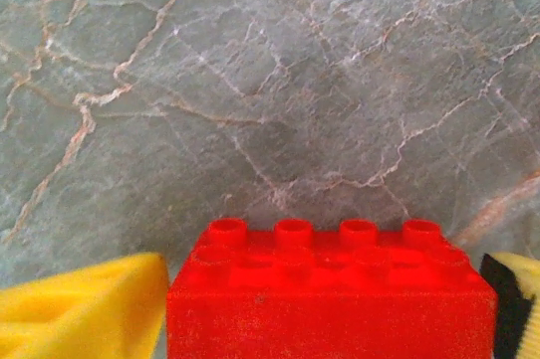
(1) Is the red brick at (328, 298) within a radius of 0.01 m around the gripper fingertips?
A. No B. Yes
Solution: A
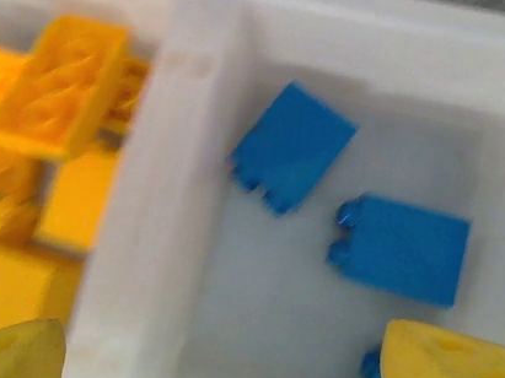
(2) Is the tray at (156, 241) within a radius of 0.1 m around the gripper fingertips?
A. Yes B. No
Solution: A
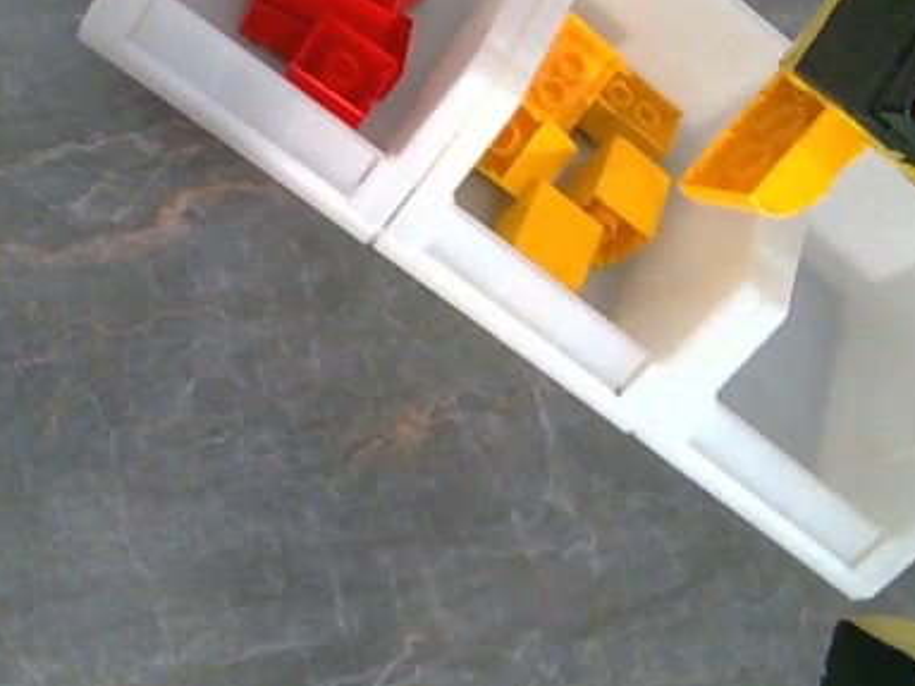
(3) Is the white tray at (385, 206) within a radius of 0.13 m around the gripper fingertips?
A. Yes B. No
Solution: B
